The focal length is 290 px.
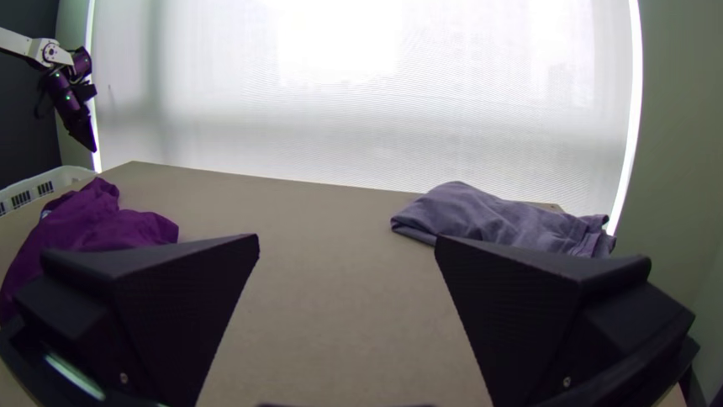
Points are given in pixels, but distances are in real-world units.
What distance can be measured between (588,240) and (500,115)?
0.336 metres

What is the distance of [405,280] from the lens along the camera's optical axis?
1.044 ft

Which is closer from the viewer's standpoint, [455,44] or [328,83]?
[455,44]

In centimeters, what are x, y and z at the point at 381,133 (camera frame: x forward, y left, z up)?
(59.0, -4.2, 14.6)

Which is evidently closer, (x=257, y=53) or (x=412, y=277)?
(x=412, y=277)

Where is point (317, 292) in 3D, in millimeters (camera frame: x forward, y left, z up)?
(295, 46, -95)

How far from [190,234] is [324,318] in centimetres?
25.7

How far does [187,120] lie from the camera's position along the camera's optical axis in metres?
0.676

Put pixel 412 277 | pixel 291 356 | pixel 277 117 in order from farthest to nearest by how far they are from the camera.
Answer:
1. pixel 277 117
2. pixel 412 277
3. pixel 291 356

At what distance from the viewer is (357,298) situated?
28.9 centimetres

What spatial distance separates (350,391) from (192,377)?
163 millimetres

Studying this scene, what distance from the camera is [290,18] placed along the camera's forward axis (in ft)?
1.746

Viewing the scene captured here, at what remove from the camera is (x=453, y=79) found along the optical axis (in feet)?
1.711

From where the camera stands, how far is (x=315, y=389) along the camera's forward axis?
0.609ft

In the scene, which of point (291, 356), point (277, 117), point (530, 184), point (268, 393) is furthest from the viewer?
point (277, 117)

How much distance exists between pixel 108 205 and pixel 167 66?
0.594m

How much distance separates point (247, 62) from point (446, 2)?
47.3 centimetres

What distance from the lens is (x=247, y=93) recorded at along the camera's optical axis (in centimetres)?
61.6

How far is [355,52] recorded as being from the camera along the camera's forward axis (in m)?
0.539

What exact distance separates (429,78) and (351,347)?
1.648ft

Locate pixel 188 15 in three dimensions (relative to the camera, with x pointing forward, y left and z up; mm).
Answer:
(563, 478, 505)

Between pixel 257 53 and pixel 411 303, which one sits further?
pixel 257 53

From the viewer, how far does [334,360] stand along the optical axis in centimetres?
21.5
